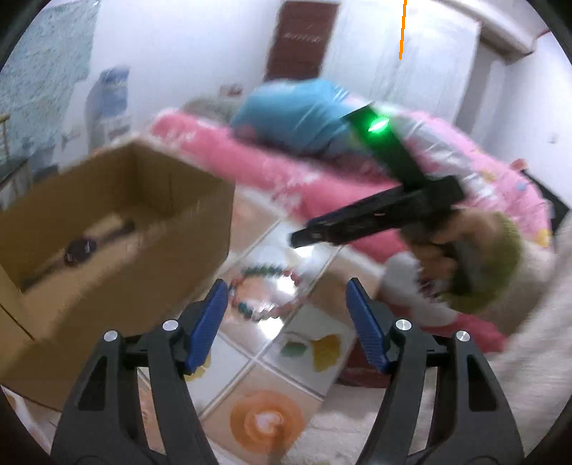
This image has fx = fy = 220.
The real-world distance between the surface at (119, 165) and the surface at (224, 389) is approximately 31.6cm.
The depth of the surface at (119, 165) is 24.2cm.
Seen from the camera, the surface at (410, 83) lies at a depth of 171.3cm.
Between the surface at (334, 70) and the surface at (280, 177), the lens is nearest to the surface at (280, 177).
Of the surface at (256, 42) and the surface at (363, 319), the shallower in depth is the surface at (363, 319).
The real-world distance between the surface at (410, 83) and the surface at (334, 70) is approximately 89.1cm.
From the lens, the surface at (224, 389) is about 15.0cm away.
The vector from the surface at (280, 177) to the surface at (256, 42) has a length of 252.4cm.
